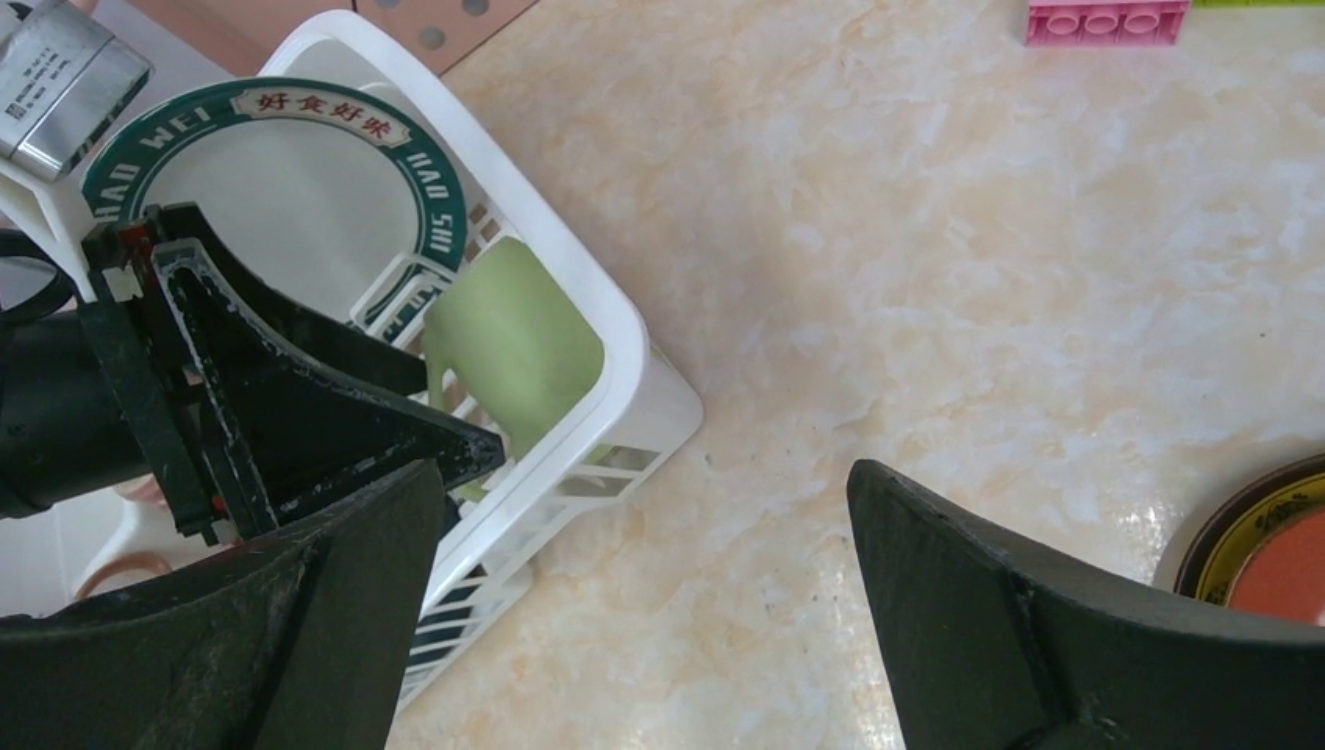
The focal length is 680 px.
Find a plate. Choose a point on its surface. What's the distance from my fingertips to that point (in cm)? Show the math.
Where the fingertips would meet: at (644, 473), depth ≈ 14.9 cm
Plate: at (319, 180), depth ≈ 38.2 cm
Ahead = object depth − fingertip depth = 38.2 − 14.9 = 23.3 cm
Right of the fingertips ≈ -19.2 cm
Down from the fingertips ≈ -13.4 cm
Distance = √(ahead² + right² + down²) = √(23.3² + (-19.2)² + (-13.4)²) = 33.0 cm
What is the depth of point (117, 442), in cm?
19.6
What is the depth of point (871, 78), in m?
0.378
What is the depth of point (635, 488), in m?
0.384
